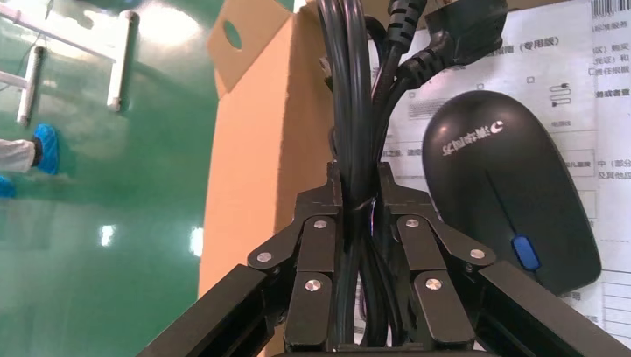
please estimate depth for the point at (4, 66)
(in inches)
95.7 in
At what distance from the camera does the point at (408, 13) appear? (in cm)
15.1 cm
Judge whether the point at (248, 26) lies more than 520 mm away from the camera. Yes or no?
no
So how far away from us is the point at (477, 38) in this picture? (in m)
0.179 m
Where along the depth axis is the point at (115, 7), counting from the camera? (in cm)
195.0 cm
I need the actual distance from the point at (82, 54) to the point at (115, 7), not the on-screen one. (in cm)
31.1 cm
